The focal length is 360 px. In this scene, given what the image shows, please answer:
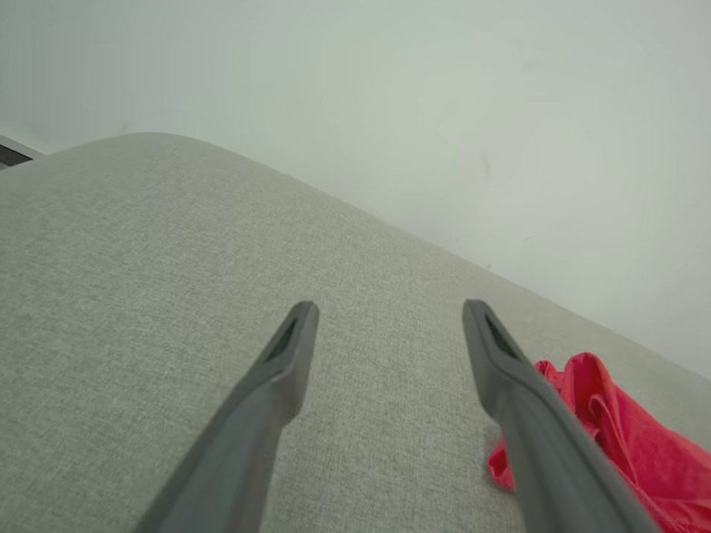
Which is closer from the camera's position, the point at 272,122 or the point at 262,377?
the point at 262,377

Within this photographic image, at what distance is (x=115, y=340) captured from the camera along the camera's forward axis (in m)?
0.185

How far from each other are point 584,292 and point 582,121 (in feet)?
1.159

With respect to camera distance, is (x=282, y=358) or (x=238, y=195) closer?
(x=282, y=358)

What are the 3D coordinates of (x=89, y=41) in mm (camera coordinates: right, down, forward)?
(-461, -392, 627)

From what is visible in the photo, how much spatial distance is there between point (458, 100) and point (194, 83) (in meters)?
0.454

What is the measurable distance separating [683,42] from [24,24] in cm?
109.9

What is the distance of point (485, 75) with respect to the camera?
0.557 m

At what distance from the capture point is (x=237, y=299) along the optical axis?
23.3 centimetres

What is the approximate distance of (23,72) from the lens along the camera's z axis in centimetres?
67.7

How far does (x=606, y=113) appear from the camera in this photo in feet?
1.837

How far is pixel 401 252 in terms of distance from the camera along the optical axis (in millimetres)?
370

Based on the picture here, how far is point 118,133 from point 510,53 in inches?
28.34

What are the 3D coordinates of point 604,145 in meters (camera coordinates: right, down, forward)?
(0.425, -0.207, 0.584)

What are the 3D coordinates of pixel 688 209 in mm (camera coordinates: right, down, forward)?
(613, -105, 617)

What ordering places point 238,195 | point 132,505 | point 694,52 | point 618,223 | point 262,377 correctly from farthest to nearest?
1. point 618,223
2. point 694,52
3. point 238,195
4. point 132,505
5. point 262,377

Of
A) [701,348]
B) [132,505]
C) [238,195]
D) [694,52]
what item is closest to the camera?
[132,505]

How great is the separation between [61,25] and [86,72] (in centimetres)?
8.0

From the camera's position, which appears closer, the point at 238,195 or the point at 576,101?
the point at 238,195

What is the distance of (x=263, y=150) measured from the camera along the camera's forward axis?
676 mm

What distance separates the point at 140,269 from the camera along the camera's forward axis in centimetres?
22.6

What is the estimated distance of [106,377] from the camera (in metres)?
0.170

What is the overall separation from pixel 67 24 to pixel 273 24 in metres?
0.372
